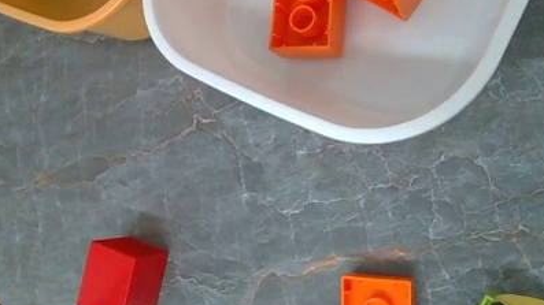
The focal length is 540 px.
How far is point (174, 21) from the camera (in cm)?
26.0
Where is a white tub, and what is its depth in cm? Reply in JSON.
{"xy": [250, 41], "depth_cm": 29.4}
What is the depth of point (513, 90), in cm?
23.9
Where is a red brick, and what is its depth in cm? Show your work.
Position in the image: (122, 282)
Opposite edges: (82, 275), (160, 292)
Size in the image = sqrt((160 - 82)^2 + (292 - 275)^2) = 80 px
True size: about 4.4 cm
Distance from the camera = focal length * true size / size in the image = 540 * 4.4 / 80 = 29.7 cm
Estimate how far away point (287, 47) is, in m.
0.262
